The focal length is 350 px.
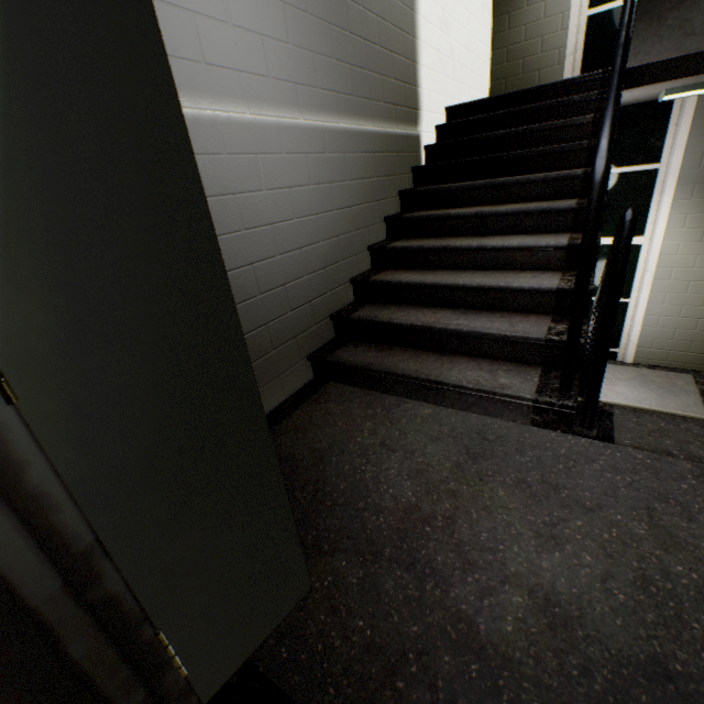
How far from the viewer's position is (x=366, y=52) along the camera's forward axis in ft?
7.88

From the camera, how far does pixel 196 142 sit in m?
1.49

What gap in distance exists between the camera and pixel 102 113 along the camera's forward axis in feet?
1.67

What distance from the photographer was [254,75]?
1.68 meters

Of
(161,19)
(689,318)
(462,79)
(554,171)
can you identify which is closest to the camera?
(161,19)

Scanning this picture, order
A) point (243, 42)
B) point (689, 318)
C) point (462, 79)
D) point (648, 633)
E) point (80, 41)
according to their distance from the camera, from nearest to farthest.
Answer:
point (80, 41) < point (648, 633) < point (243, 42) < point (462, 79) < point (689, 318)

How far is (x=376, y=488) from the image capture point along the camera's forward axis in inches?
57.6

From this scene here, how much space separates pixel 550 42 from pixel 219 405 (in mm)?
5946

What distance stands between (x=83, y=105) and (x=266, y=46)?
1.68m

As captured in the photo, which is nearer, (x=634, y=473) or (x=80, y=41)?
(x=80, y=41)

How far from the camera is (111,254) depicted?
551mm

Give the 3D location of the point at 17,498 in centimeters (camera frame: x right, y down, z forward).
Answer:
(-48, 21, 51)

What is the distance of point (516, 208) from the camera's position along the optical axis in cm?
237

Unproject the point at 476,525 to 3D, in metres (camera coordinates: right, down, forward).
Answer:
(0.45, 0.62, 1.26)

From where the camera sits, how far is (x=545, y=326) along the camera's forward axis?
6.13ft

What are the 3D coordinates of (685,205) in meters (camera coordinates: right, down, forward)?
(4.06, -1.79, 4.29)

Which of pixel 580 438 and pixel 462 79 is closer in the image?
pixel 580 438

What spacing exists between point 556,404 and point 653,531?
0.55 m

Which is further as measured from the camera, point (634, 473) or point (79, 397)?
point (634, 473)

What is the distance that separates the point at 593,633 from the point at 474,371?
114 centimetres

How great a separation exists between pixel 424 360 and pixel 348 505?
3.18 ft

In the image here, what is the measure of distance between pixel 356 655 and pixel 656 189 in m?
5.97

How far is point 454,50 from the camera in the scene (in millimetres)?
3658
